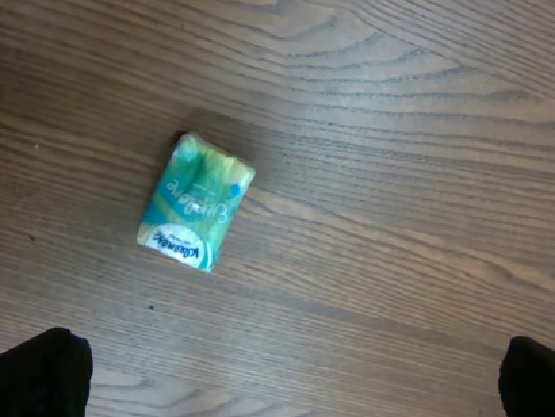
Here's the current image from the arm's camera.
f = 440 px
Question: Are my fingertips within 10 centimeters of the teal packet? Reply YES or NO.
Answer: NO.

